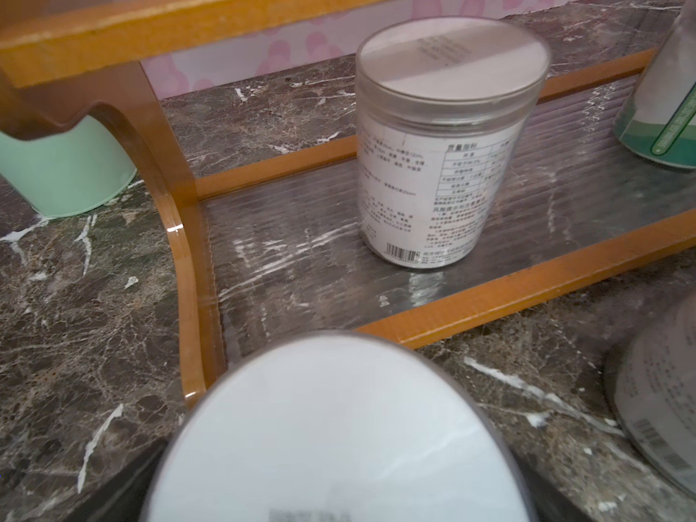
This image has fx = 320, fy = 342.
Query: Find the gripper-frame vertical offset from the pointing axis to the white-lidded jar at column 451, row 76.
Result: 9.9cm up
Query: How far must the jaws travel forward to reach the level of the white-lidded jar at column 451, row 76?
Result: 8.9cm
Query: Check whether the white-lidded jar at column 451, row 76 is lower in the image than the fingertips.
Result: No
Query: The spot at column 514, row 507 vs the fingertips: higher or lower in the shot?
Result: Lower
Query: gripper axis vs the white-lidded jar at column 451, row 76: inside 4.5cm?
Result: No
